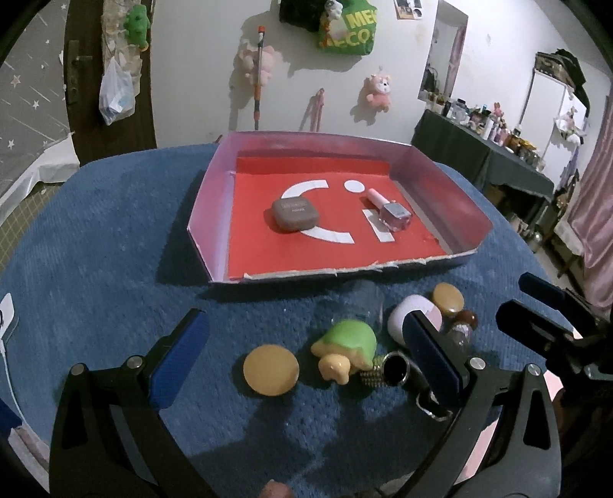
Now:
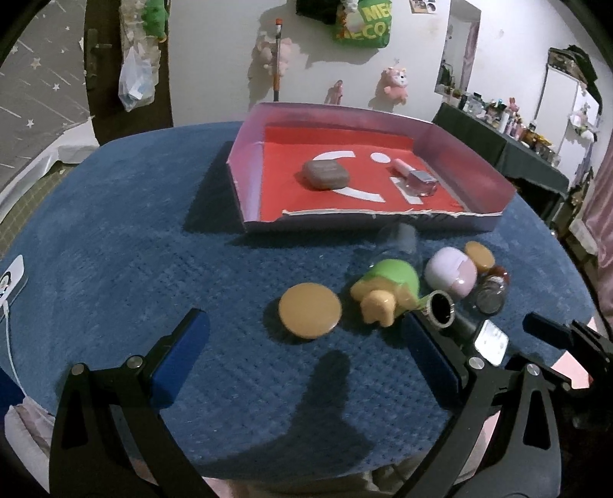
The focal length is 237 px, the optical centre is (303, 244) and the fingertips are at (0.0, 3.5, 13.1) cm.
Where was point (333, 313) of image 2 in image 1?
[292, 374]
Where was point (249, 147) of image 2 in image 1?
[219, 184]
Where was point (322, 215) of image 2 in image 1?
[282, 278]
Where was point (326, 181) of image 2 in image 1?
[294, 223]
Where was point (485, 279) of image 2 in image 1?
[451, 325]
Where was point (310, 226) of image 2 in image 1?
[274, 282]
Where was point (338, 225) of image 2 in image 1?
[302, 280]
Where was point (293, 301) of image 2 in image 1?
[255, 363]
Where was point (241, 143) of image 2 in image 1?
[207, 187]
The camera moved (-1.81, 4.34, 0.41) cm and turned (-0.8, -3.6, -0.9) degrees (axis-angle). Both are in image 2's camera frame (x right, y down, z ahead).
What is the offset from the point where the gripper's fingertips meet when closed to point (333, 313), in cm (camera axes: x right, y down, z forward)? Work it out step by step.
Match in image 1: (292, 374)
Lens distortion: too large to triangulate
Depth ≈ 13.9 cm
Right of the camera ≈ 1.8 cm
Down from the camera ≈ 4.2 cm
From the fingertips = (right, down, depth) - fingertips = (1.8, 4.2, 13.9) - (0.0, 3.5, 13.1) = (1.8, 0.7, 0.8) cm
Would closing now pinch that exact spot? maybe
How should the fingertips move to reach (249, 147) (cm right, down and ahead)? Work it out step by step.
Match in image 1: (219, 184)
Lens distortion: too large to triangulate
Depth ≈ 26.4 cm
Right of the camera ≈ -6.5 cm
Down from the camera ≈ -11.7 cm
From the fingertips = (right, down, depth) - fingertips = (-6.5, -11.7, 26.4) - (0.0, 3.5, 13.1) = (-6.5, -15.2, 13.3) cm
Would closing now pinch that exact spot? no
